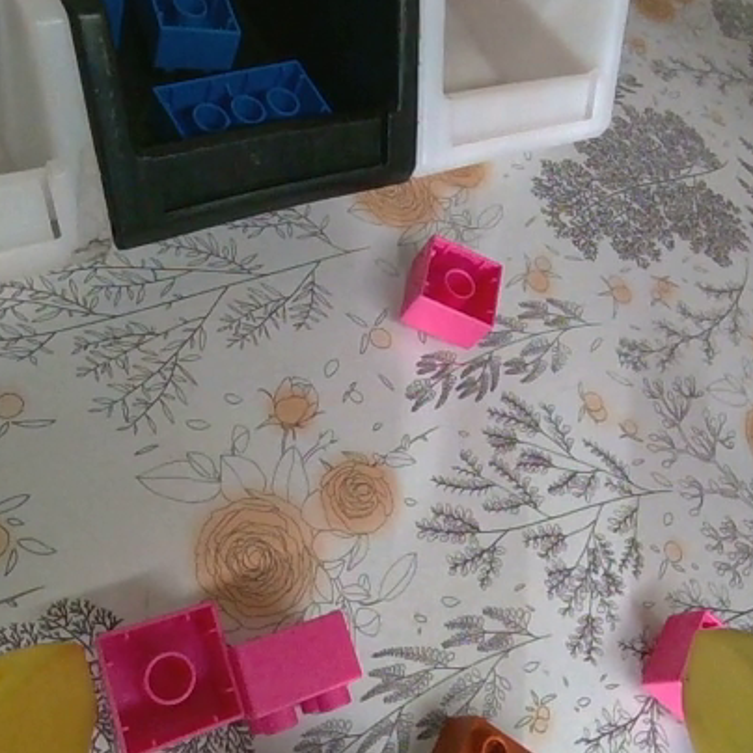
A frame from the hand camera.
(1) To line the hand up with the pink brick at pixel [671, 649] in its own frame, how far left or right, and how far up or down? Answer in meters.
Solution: 0.11 m to the right / 0.12 m down
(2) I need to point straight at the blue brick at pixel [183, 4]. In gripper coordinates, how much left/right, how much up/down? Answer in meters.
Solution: 0.08 m to the left / 0.09 m up
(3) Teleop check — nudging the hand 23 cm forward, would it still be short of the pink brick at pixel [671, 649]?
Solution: no
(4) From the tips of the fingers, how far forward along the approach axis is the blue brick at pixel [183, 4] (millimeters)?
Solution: 250 mm
